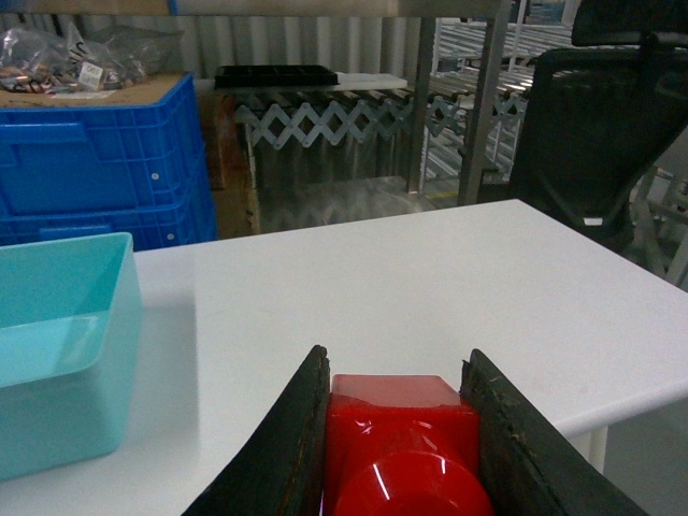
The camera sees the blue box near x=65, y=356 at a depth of 474 millimeters.
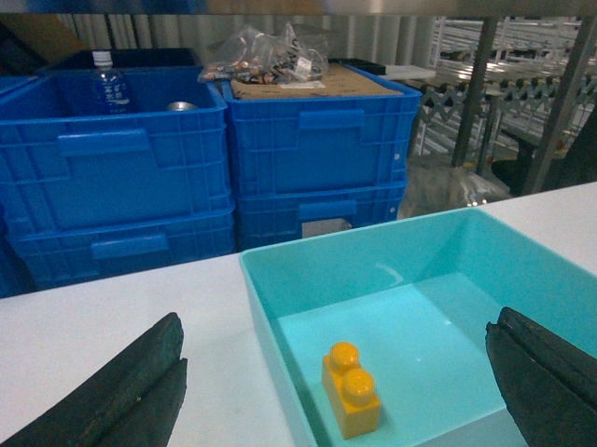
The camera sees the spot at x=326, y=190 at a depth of 665 millimeters.
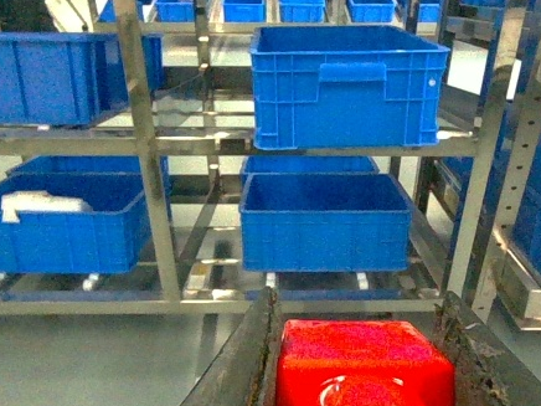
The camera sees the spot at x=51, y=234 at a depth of 1237 millimeters.
